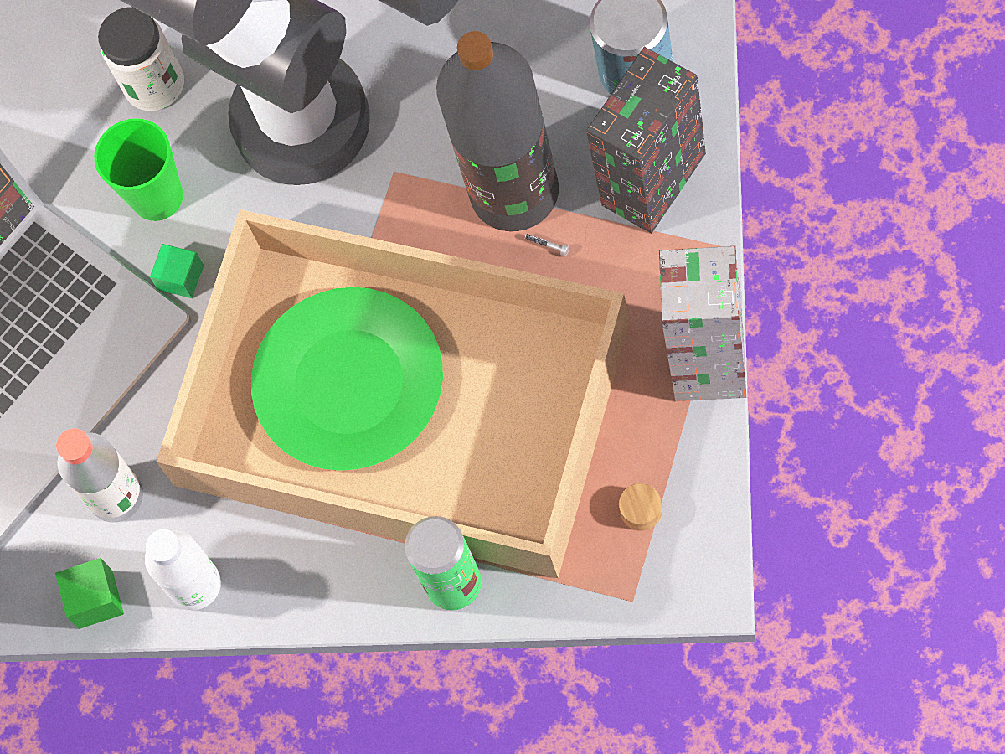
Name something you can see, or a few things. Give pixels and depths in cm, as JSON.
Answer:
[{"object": "can", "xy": [443, 563], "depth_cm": 239.6}, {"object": "box", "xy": [647, 139], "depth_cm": 246.5}]

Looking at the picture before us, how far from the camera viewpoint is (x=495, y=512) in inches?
100.17

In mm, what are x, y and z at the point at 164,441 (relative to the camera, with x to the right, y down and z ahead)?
(-314, 59, 2529)

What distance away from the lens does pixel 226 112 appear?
8.928ft

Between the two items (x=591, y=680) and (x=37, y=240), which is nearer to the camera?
(x=37, y=240)

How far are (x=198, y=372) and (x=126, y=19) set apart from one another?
0.359 meters

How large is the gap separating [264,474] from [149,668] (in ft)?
3.235

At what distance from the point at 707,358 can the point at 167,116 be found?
637 mm

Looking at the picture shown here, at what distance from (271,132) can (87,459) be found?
391 millimetres

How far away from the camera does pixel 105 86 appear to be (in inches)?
108.14

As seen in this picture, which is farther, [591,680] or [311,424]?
[591,680]

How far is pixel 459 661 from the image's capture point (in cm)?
345.6

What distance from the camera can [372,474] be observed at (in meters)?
2.571

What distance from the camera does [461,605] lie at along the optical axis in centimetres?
250.4

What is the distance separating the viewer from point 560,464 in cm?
255.3

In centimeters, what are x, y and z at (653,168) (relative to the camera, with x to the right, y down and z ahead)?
(13.9, -19.2, 251.5)

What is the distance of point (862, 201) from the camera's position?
360.3 cm
